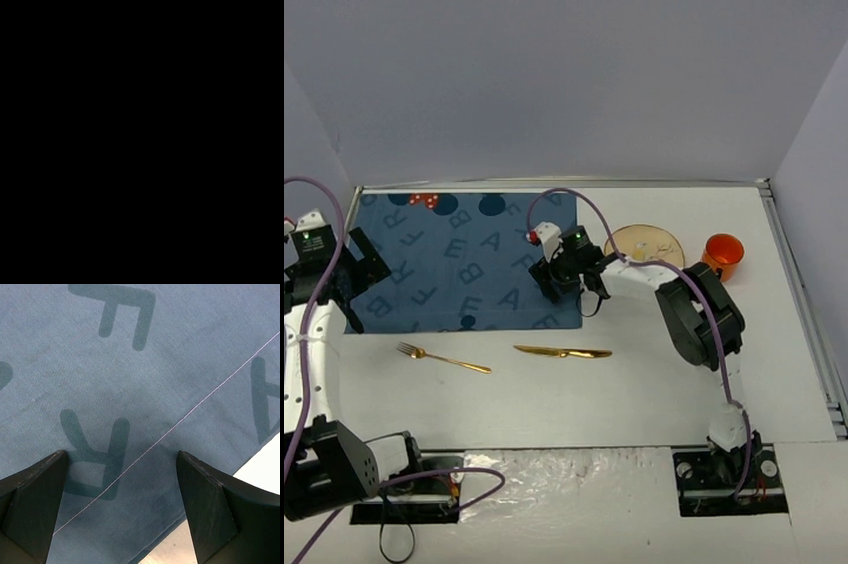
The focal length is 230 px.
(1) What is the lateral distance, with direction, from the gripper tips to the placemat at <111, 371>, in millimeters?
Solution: 6 mm left
